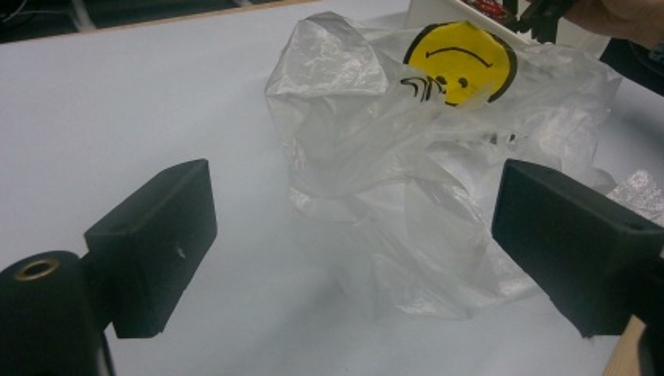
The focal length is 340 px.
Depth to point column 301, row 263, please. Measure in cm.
23cm
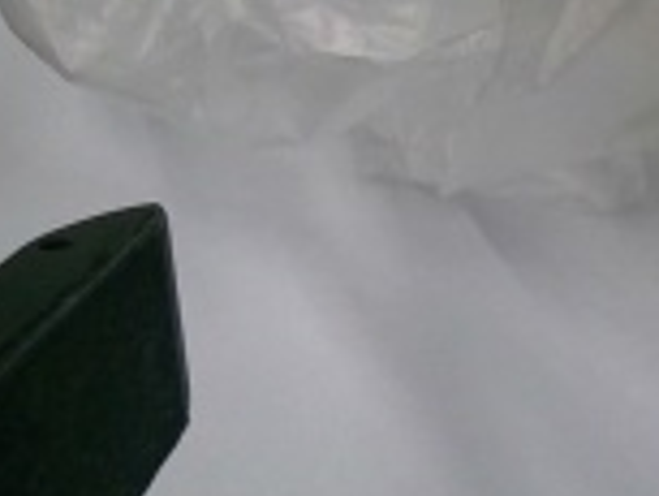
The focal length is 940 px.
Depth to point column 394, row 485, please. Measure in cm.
18cm
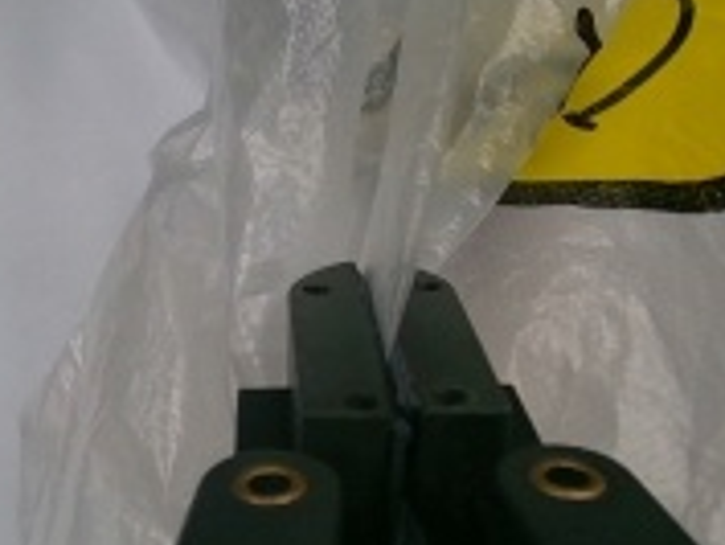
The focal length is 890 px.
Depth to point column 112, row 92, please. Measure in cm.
29cm
